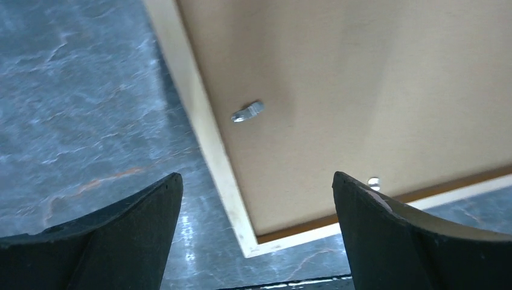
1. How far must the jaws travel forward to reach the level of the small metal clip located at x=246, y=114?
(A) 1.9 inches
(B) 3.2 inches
A
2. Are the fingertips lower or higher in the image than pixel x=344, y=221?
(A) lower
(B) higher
B
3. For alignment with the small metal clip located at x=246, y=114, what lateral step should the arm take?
Left 0.3 inches.
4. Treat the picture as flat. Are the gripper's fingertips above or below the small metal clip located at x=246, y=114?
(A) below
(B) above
A
